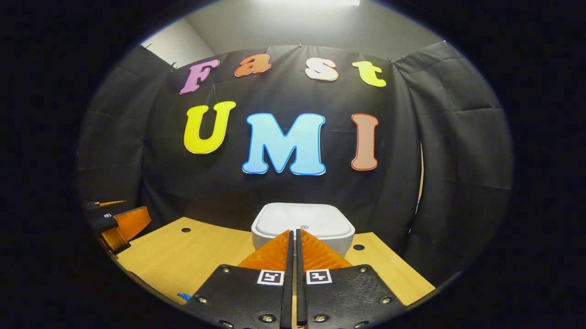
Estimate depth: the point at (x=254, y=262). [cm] 8.3 centimeters
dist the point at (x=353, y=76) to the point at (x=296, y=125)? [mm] 502 millimeters
